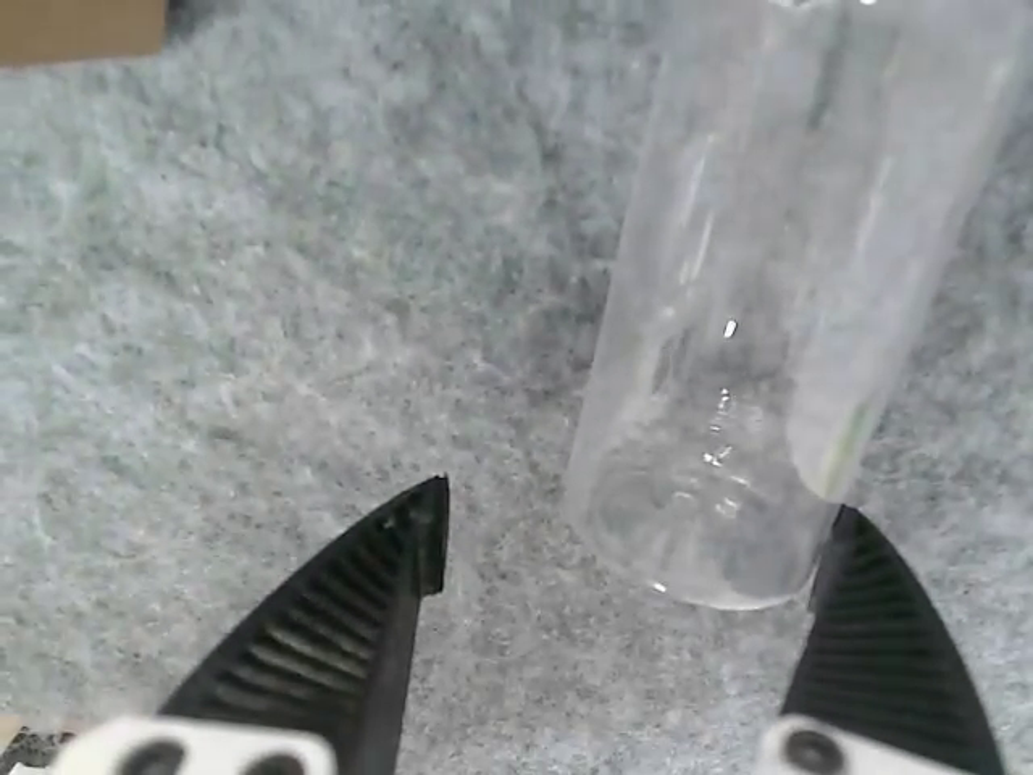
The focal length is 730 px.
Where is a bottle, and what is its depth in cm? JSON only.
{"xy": [823, 138], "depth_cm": 11.8}
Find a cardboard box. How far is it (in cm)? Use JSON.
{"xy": [41, 31], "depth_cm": 9.6}
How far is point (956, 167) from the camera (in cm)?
11.9
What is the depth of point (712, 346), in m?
0.134
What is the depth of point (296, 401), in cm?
14.2
